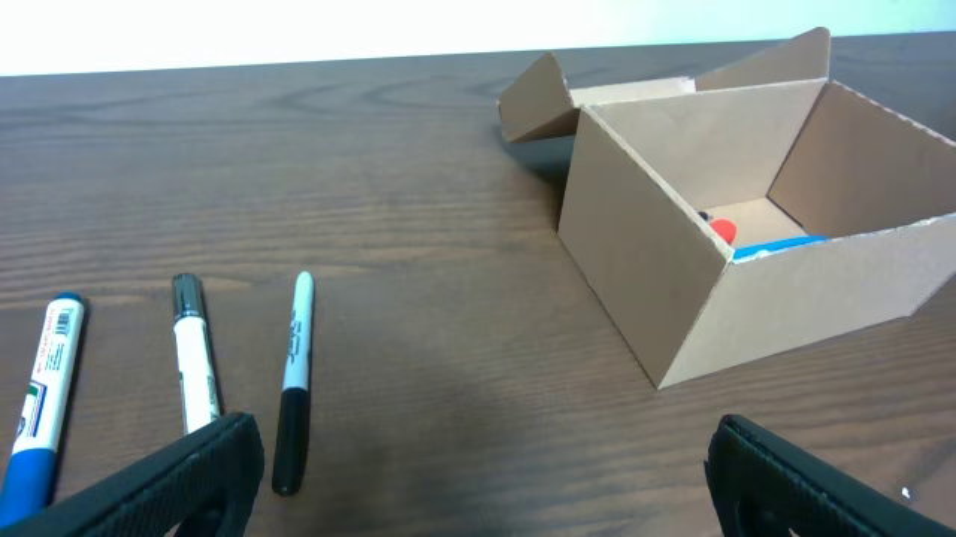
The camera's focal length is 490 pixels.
Input: gripper has to go left to reach the blue-capped marker near [27, 482]?
A. Yes
B. No
Output: A
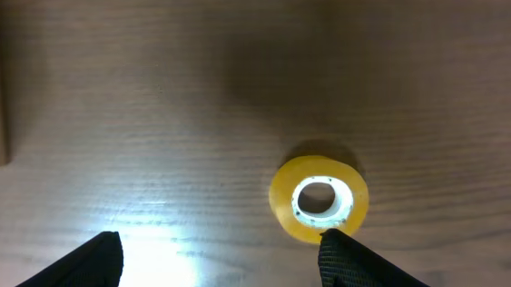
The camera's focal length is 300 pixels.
Input: gripper has to go left to reach the yellow tape roll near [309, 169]?
A. Yes
B. No
Output: B
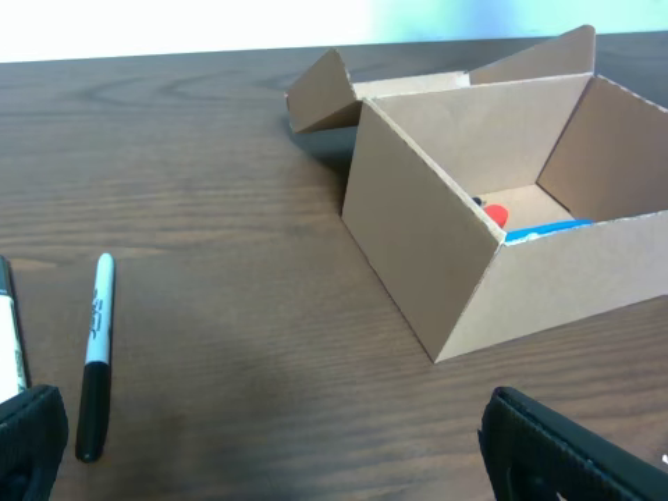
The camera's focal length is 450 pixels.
Input: gripper has to go left to reach the box near [324, 98]?
A. Yes
B. No
Output: B
